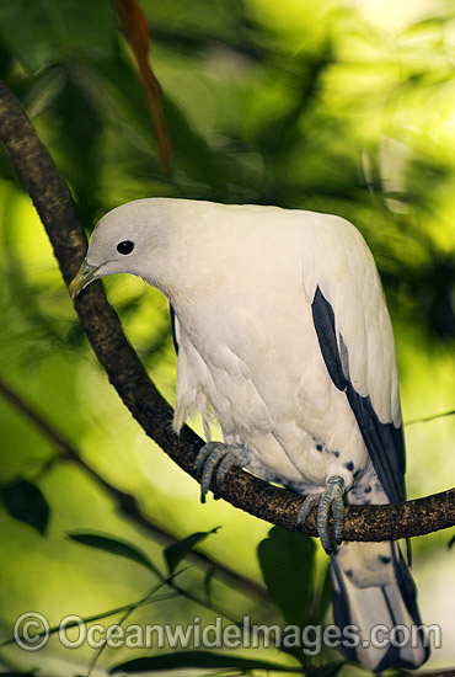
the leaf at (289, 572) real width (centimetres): 3.1
